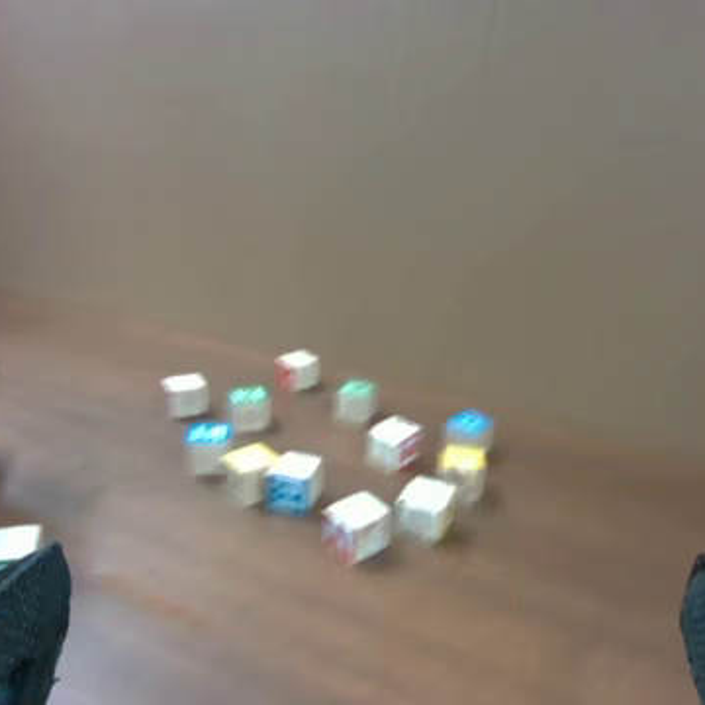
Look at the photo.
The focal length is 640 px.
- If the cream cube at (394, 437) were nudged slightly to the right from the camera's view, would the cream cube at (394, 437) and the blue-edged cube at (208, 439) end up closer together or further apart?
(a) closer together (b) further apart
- b
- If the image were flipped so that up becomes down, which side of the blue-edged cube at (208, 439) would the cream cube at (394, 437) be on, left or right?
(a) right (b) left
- a
